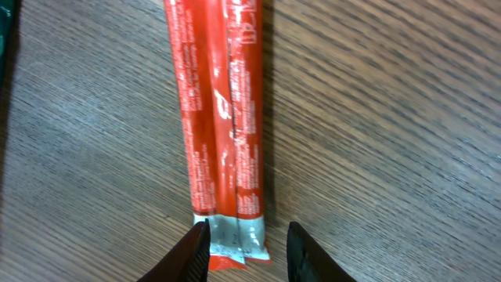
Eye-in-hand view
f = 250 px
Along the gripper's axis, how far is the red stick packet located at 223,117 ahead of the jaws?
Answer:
0.9 cm.
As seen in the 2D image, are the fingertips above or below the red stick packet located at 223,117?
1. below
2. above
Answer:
1
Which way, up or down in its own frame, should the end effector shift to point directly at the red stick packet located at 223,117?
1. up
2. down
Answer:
1
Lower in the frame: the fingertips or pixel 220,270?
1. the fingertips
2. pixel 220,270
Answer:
2
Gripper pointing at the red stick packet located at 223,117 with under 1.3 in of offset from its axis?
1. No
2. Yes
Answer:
1
